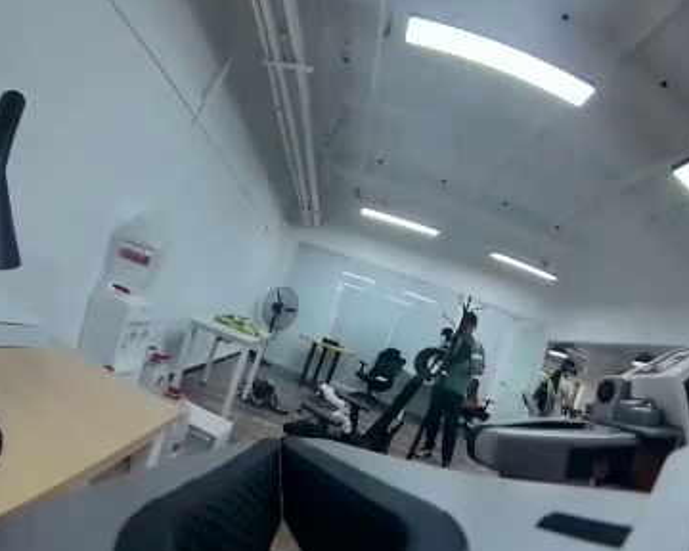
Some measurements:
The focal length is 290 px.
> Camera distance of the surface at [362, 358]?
4908 millimeters
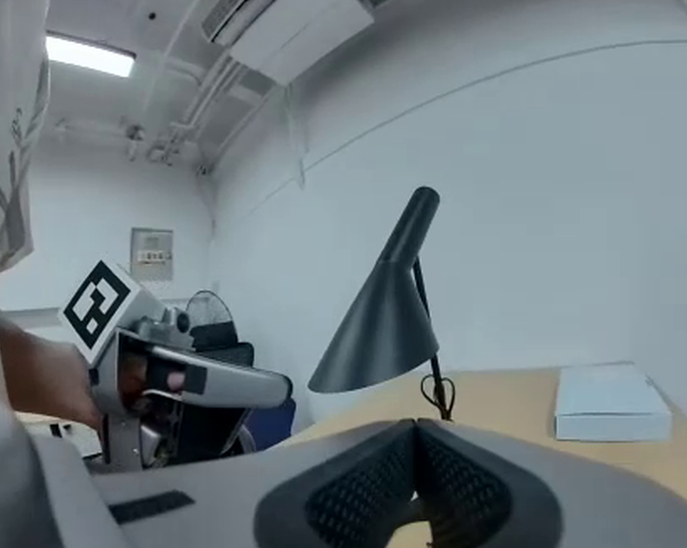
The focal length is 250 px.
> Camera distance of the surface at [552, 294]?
748 millimeters
